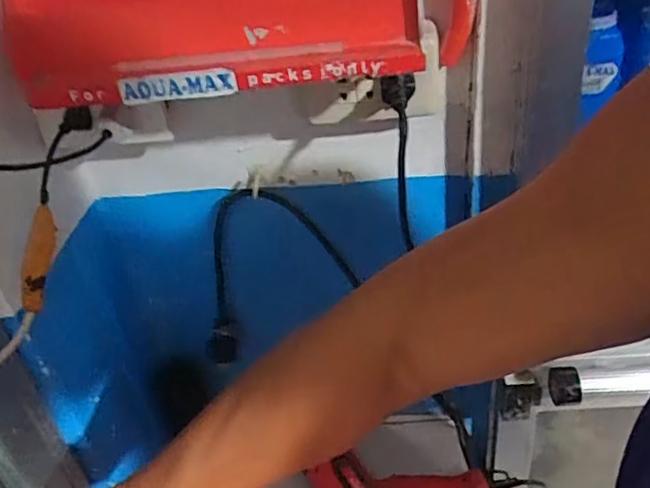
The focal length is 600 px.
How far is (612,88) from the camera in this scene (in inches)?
51.96

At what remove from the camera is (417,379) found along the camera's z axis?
0.387 metres

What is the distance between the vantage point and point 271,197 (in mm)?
632

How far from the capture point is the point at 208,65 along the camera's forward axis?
439 millimetres

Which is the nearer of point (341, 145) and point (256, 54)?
point (256, 54)

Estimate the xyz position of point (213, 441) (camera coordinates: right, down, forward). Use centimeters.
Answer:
(-7.7, 13.6, 41.7)

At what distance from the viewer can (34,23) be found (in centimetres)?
45.9

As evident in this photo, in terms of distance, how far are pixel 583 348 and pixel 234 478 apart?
25.1 cm

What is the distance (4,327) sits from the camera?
20.52 inches

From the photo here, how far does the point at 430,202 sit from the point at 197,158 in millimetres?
252

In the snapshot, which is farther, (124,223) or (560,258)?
(124,223)

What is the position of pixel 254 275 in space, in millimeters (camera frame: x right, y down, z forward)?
(-85, 38, 730)

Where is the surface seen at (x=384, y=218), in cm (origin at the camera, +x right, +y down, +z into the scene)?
(6.5, -2.7, 65.0)

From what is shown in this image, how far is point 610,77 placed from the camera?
1.289 m

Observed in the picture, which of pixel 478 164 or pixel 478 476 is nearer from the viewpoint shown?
pixel 478 164

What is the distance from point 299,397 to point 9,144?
1.081ft

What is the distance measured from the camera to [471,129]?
1.910 ft

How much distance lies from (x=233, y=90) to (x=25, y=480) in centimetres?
39.8

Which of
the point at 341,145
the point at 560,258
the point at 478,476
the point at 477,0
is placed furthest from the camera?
the point at 478,476

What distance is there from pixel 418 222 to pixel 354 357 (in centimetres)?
29.1

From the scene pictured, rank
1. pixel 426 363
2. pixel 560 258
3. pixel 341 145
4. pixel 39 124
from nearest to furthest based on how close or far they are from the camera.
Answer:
pixel 560 258, pixel 426 363, pixel 39 124, pixel 341 145

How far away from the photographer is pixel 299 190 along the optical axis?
0.638m

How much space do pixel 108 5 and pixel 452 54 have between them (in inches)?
11.30
